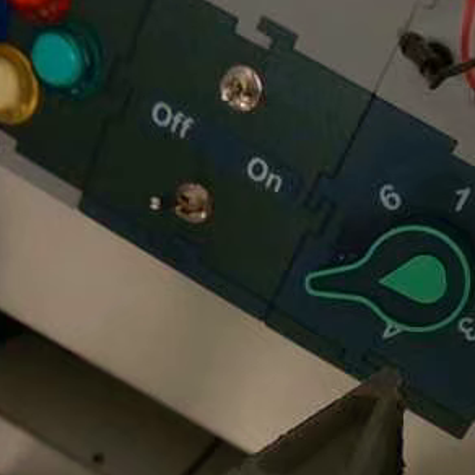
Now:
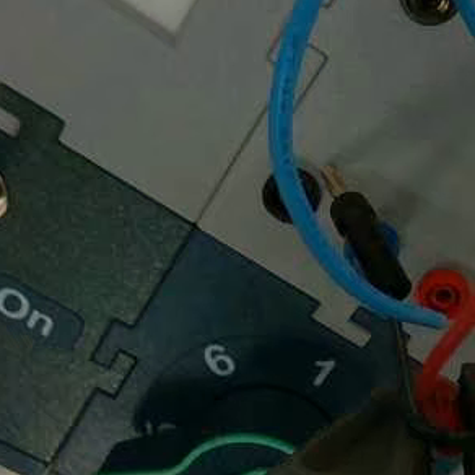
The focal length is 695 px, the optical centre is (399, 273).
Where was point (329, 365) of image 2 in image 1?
[465, 193]
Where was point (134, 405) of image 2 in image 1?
[331, 242]
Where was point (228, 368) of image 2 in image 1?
[396, 203]
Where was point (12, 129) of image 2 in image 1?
[267, 45]
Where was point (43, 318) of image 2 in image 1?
[276, 178]
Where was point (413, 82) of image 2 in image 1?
out of view
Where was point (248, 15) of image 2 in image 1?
out of view
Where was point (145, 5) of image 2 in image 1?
out of view
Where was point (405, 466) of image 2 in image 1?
on the gripper
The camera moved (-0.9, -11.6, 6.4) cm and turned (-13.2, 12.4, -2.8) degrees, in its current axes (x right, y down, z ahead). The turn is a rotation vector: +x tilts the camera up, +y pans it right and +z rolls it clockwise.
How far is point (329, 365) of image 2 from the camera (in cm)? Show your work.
In image 1: (465, 193)
Lens distortion: small
With the camera's turn undone = (465, 193) rotated by (13.2, -12.4, 2.8) degrees = (321, 22)
Disparity in y = 22 - 365 = -343 px
Pixels from centre = 22 - 273 = -251 px
Depth = (focal length * move down - pixels from centre * move ahead) / disparity = (695 * (-11.6) - (-251) * 6.4) / (-343) = (-8062 - (-1606.4)) / (-343) = -6455.6 / (-343) = 18.8 cm
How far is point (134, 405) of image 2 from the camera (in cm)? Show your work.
In image 1: (331, 242)
Lens distortion: small
With the camera's turn undone = (331, 242) rotated by (13.2, -12.4, 2.8) degrees = (173, 63)
Disparity in y = 63 - 405 = -342 px
Pixels from centre = 63 - 273 = -210 px
Depth = (focal length * move down - pixels from centre * move ahead) / disparity = (695 * (-11.6) - (-210) * 6.4) / (-342) = (-8062 - (-1344)) / (-342) = -6718 / (-342) = 19.6 cm
